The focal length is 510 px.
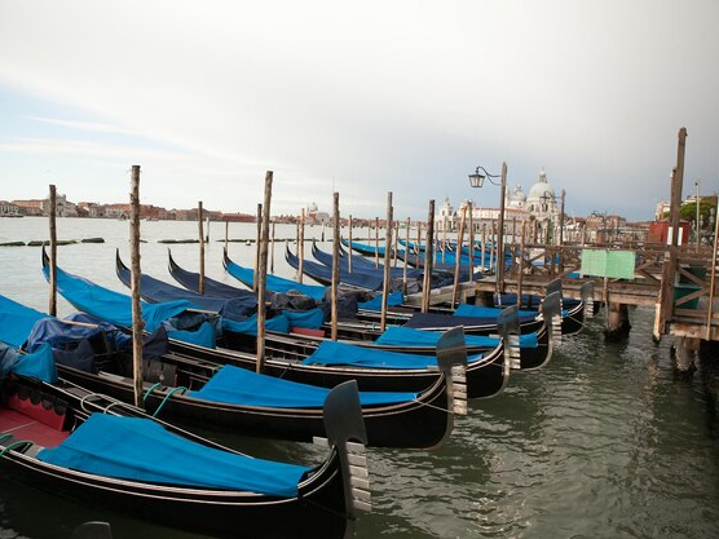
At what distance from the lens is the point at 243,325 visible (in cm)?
703

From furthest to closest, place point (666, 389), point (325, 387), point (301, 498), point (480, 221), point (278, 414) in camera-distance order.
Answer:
point (480, 221)
point (666, 389)
point (325, 387)
point (278, 414)
point (301, 498)

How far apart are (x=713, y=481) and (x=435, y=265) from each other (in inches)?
567

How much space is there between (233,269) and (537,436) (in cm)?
997

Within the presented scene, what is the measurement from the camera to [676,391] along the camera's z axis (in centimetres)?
759

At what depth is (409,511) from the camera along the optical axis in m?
4.26

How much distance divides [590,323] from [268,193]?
960cm

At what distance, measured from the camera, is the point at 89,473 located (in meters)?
3.42

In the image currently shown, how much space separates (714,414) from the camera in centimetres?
644

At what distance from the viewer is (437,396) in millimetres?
4478

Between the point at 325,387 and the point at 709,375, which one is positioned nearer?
the point at 325,387

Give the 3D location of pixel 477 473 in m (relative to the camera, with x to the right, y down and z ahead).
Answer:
(1.14, 1.98, 4.95)

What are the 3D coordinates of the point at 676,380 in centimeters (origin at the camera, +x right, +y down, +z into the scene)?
(497, 174, 805)

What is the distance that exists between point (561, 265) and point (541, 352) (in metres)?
4.95

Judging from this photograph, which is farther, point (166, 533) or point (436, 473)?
point (436, 473)

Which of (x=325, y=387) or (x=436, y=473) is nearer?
(x=436, y=473)

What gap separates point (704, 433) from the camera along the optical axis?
6.01 m

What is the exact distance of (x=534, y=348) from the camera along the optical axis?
7100 mm

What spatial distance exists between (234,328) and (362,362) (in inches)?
84.8

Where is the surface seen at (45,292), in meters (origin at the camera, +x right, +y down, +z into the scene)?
(-10.51, 0.78, 16.84)

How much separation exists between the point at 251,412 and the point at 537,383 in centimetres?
487

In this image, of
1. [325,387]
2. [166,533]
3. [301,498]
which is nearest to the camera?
[301,498]

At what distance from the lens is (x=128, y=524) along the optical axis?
12.3 ft
